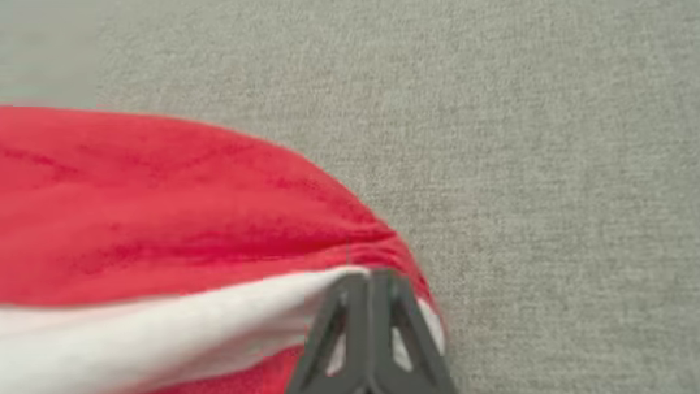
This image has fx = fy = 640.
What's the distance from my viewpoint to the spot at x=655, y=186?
15.0 cm

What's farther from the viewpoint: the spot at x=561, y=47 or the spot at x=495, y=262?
the spot at x=561, y=47

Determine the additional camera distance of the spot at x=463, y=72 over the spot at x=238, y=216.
8.7 cm

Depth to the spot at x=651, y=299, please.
13.0 cm

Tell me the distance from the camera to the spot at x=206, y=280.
10.6 cm

